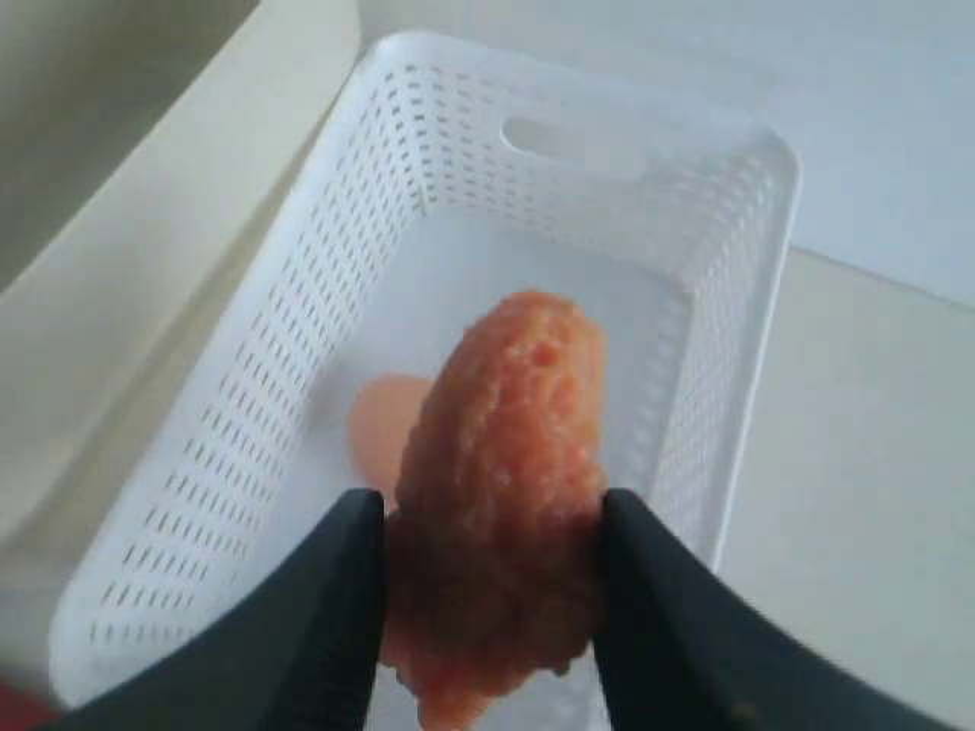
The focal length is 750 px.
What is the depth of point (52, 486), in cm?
20.5
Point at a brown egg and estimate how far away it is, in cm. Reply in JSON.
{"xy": [384, 411], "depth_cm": 27.4}
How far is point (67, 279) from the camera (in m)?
0.17
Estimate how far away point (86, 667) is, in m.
0.18
